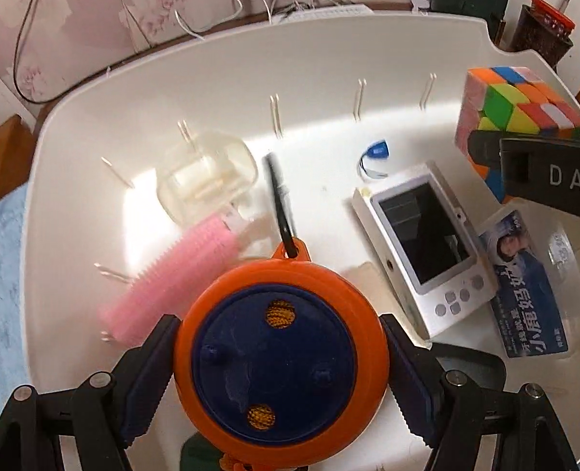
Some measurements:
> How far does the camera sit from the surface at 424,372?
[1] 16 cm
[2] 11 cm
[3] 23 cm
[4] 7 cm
[4] 7 cm
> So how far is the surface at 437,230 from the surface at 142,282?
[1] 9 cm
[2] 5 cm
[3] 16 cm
[3] 16 cm
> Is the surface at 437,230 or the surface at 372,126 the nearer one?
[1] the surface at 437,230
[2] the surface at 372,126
[1] the surface at 437,230
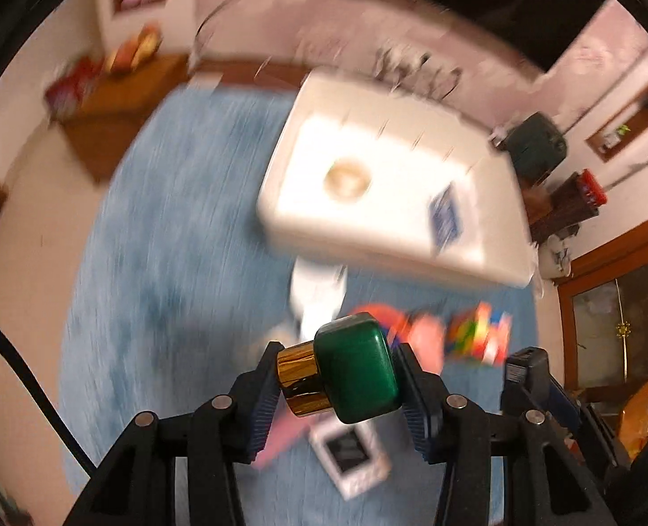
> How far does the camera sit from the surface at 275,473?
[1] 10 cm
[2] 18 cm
[2] 18 cm
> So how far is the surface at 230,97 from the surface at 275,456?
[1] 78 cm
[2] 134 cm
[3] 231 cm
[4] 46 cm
[4] 46 cm
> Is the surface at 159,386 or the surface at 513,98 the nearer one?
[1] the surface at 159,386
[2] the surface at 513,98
[1] the surface at 159,386
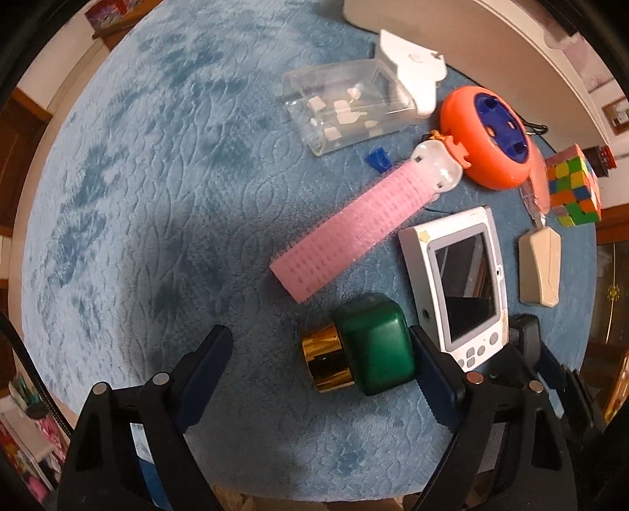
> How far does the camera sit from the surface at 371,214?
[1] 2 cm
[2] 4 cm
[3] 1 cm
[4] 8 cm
[4] 8 cm
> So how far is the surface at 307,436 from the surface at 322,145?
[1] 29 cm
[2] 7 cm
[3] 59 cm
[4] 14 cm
[4] 14 cm
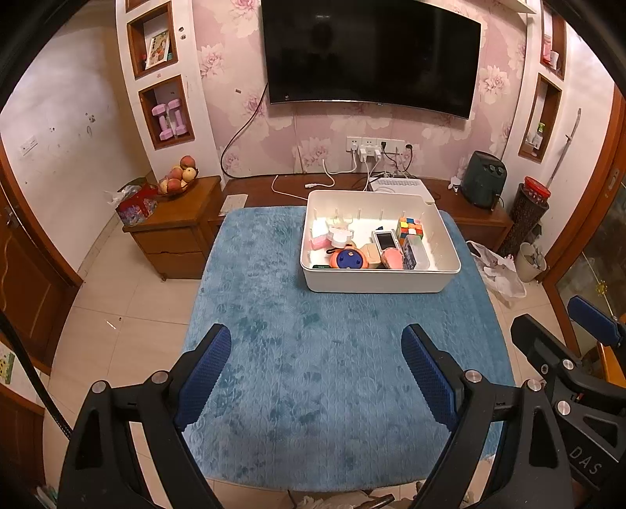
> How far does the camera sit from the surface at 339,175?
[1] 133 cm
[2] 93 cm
[1] 133 cm
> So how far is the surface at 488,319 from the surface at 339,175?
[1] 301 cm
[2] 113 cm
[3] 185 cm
[2] 113 cm
